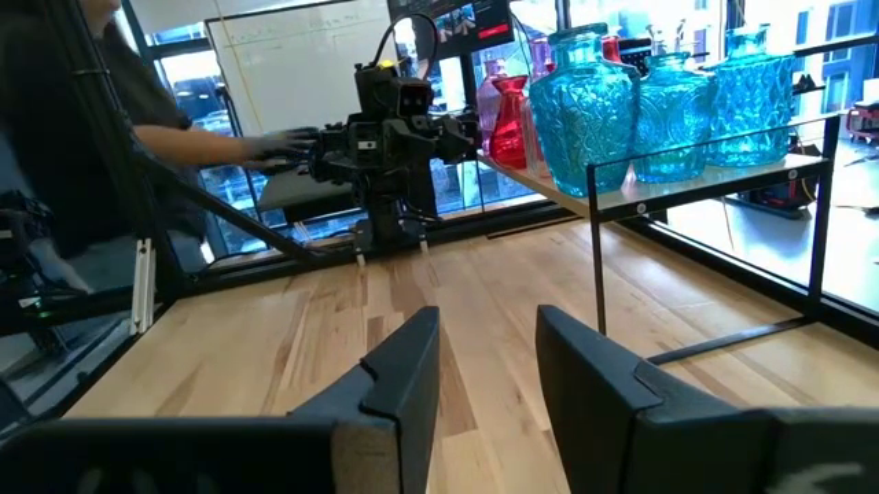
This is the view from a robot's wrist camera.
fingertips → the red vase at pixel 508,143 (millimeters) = 443
